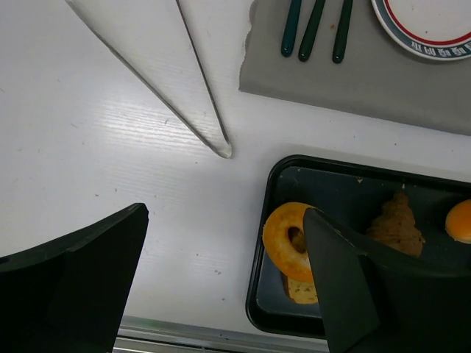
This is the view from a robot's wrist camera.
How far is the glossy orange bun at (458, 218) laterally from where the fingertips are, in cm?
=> Right 29.3 centimetres
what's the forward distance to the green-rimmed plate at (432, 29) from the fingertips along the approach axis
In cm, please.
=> Roughly 29.0 centimetres
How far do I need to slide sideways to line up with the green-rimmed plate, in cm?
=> Right 24.8 centimetres
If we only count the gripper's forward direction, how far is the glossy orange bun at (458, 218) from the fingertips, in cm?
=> Roughly 11.5 centimetres
